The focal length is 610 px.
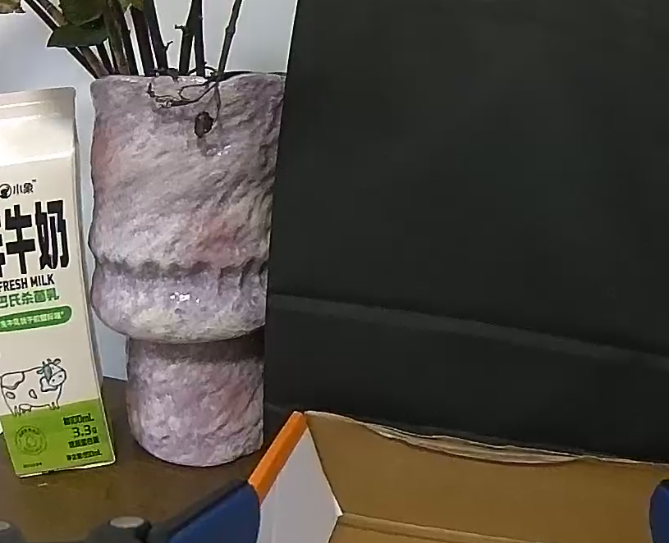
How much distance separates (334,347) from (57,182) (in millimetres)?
182

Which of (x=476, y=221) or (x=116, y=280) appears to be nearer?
(x=476, y=221)

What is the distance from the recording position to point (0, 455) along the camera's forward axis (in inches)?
14.80

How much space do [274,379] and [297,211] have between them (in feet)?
0.31

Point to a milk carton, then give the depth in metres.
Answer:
(29, 280), 0.327 metres

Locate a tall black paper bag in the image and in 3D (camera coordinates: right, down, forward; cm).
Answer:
[533,198], at (9.2, -3.5, 27.6)

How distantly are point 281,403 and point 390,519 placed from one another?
9.0 cm

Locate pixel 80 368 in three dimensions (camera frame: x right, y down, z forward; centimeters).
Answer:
(-15.8, 5.5, 35.2)

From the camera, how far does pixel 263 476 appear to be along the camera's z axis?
0.26 metres

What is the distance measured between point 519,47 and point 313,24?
0.329 ft

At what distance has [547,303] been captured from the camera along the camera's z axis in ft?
0.93

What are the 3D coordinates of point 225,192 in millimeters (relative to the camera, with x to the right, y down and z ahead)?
(-59, -42, 323)

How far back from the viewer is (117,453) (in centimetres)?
39.1

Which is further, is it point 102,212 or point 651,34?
point 102,212

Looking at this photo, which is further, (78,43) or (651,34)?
(78,43)

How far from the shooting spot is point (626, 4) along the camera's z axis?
0.24 meters

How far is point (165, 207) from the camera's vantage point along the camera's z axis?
31.8cm

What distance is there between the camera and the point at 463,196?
28.6 centimetres

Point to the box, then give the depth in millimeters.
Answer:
(542, 510), 297 millimeters

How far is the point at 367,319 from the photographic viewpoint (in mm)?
314

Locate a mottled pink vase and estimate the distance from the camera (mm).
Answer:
(180, 272), 329 mm
